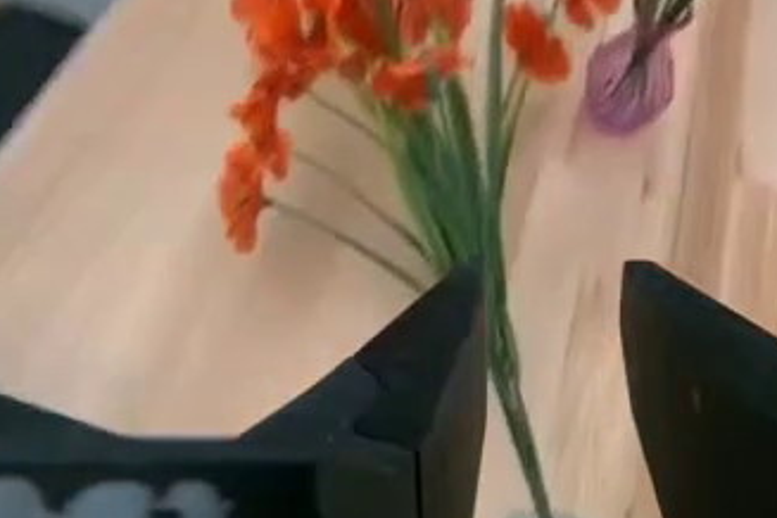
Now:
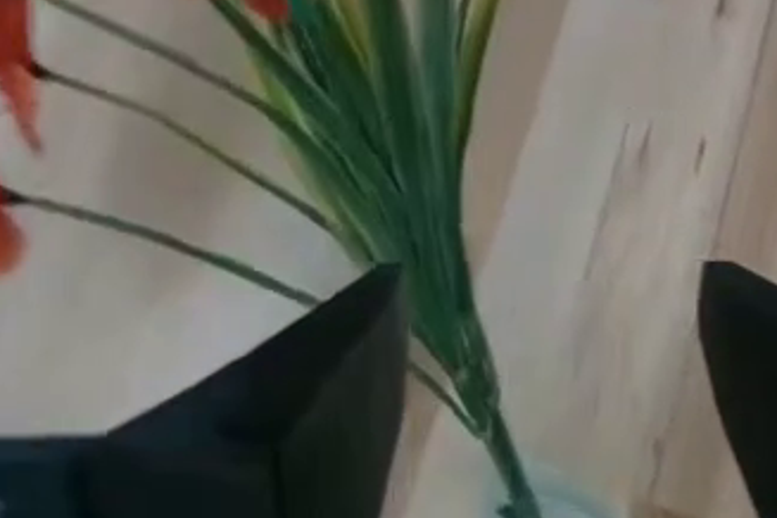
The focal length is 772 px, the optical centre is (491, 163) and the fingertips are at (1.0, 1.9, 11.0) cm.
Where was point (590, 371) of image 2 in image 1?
[571, 457]
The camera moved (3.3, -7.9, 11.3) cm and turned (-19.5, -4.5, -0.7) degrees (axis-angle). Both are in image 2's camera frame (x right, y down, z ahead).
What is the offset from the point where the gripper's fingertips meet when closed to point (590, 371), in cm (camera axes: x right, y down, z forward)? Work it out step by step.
Same point in image 1: (571, 457)
Lens distortion: small
With the camera's turn undone = (571, 457) rotated by (19.5, 4.5, 0.7) degrees = (624, 184)
Parallax in y = 184 - 371 = -187 px
Pixels from centre = 184 - 163 = 21 px
Depth = (focal length * move down - pixels from centre * move ahead) / parallax = (772 * (-7.9) - 21 * 11.3) / (-187) = (-6098.8 - 237.3) / (-187) = -6336.1 / (-187) = 33.9 cm
Right of the camera = (x - centre x) * depth / focal length = (590 - 491) * 33.9 / 772 = 4.3 cm
Down from the camera = (y - centre y) * depth / focal length = (371 - 163) * 33.9 / 772 = 9.1 cm
From the fingertips = (right, down, depth) - fingertips = (4.3, 9.1, 33.9) - (1.0, 1.9, 11.0) = (3.3, 7.2, 22.9) cm
Is that point where the fingertips would close? no
